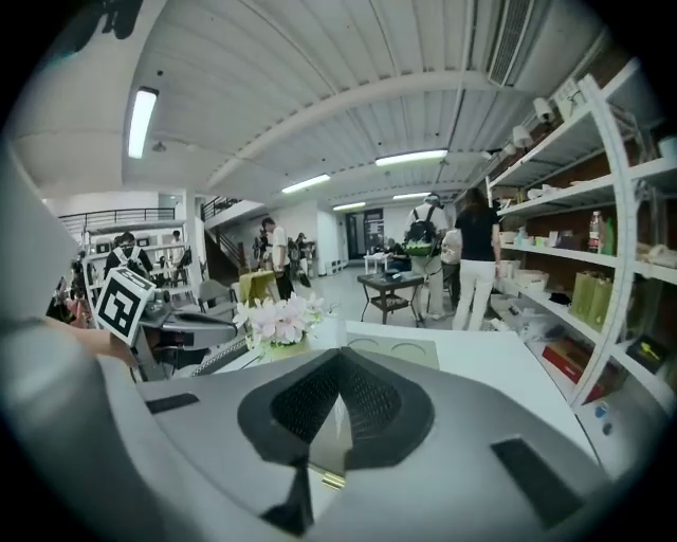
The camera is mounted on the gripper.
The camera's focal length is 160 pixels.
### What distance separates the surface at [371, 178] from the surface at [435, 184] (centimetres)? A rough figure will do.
213

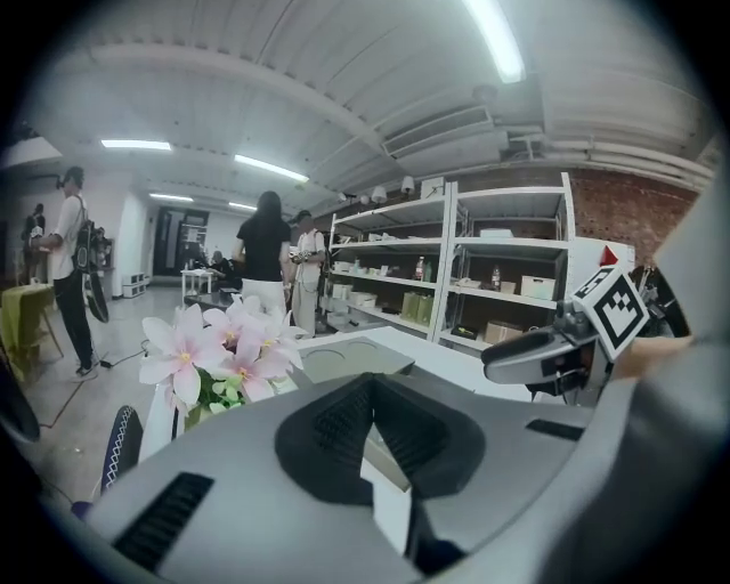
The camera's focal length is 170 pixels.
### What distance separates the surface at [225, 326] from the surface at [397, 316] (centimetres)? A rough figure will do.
182

